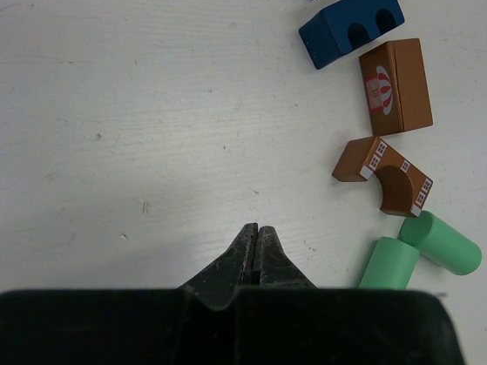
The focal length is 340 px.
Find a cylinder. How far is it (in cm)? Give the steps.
Location: (388, 262)
Opposite edges: (369, 259), (410, 276)
Span in pixels = sqrt((410 - 369)^2 + (276 - 259)^2) = 44 px
True span ≈ 3.1 cm
Distance from the camera = focal length * true span / span in pixels = 340 * 3.1 / 44 = 24.0 cm
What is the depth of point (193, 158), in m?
0.202
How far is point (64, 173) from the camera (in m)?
0.176
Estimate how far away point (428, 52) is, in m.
0.272
